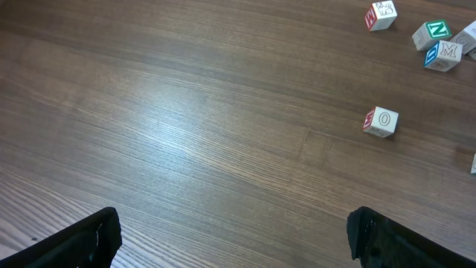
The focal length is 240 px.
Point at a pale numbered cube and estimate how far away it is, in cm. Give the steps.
Location: (443, 54)
Endpoints: (440, 71), (446, 41)
Size in pixels = sqrt((446 - 440)^2 + (71 - 41)^2) = 31 px
True size: about 4.2 cm
Depth = focal length * true size / size in pixels = 240 * 4.2 / 31 = 32.5 cm
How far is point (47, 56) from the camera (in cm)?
43.9
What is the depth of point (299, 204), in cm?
33.1
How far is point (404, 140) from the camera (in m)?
0.34
